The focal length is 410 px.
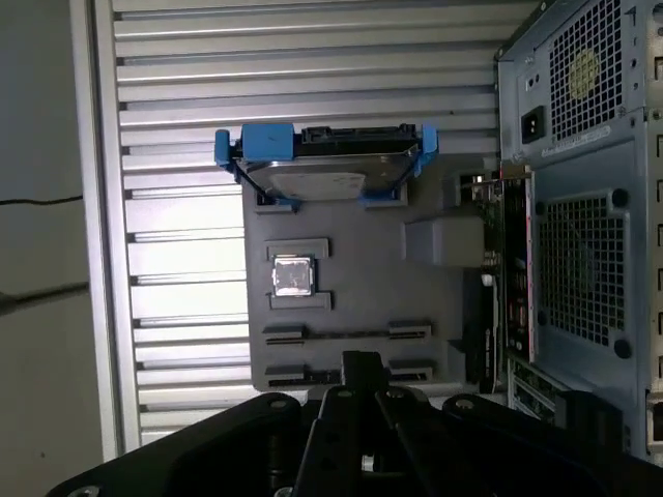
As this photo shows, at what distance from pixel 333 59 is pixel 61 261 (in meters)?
1.18

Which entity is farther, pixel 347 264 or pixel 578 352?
pixel 347 264

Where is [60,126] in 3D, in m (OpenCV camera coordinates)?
(-0.803, -0.374, 1.197)

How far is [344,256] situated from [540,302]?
161 mm

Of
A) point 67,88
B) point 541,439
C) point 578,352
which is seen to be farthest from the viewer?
point 67,88

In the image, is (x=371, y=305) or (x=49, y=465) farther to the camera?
(x=49, y=465)

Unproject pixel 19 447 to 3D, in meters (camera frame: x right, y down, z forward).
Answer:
(-0.943, 0.586, 1.220)

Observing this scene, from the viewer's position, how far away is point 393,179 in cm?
27.8

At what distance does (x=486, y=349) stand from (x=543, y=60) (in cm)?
22.4

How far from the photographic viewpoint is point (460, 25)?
365 mm

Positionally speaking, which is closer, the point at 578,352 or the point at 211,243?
the point at 578,352

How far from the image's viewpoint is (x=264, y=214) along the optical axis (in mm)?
352

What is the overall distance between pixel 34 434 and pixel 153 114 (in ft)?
4.29

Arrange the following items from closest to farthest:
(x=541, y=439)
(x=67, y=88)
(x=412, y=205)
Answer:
(x=541, y=439) < (x=412, y=205) < (x=67, y=88)

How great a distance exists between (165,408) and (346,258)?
21.9 cm

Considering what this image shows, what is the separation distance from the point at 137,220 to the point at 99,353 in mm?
127

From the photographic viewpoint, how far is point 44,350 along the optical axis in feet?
3.94

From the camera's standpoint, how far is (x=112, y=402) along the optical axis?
14.71 inches

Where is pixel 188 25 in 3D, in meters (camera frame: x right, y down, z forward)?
(-0.129, -0.205, 0.363)

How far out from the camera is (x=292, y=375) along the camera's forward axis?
34.9 cm

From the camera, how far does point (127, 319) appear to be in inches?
14.68

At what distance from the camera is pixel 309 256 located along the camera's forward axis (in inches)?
14.01

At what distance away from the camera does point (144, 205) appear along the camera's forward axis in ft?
1.22
